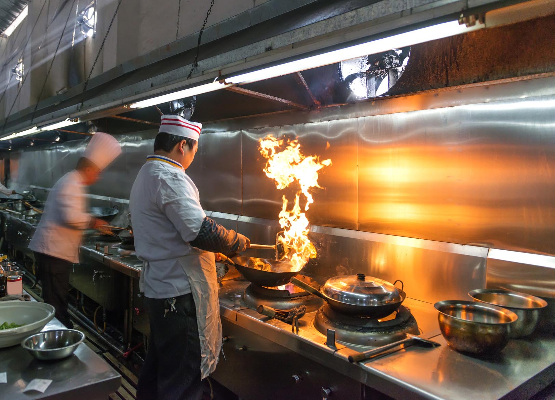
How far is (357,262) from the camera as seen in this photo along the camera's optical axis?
2.80 m

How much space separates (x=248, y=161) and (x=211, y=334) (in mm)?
1966

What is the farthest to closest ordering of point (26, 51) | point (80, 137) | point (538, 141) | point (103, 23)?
point (26, 51) → point (80, 137) → point (103, 23) → point (538, 141)

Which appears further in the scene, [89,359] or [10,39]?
[10,39]

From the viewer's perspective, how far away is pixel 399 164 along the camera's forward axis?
255 cm

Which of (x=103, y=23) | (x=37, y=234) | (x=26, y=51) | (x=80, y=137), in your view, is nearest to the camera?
(x=37, y=234)

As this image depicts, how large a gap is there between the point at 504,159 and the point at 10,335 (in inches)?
104

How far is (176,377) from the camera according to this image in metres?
2.19

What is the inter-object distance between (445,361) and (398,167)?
1311 mm

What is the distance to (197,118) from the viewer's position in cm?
430

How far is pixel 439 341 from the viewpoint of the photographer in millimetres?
1891

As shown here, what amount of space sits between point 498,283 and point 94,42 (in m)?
6.39

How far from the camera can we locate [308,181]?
10.4 feet

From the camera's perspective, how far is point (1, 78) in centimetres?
1062

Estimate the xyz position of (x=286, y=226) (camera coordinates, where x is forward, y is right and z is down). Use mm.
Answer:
(3377, 87, 244)

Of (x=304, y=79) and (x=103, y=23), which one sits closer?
(x=304, y=79)

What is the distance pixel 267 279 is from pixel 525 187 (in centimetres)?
160

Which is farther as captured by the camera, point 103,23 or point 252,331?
point 103,23

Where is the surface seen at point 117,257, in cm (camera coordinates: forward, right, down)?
(379, -166, 60)

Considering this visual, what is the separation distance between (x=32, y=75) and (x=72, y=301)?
5674mm

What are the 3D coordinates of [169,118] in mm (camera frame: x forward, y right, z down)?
(2342, -691, -518)

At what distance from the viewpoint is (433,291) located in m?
2.38

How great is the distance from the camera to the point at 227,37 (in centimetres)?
246
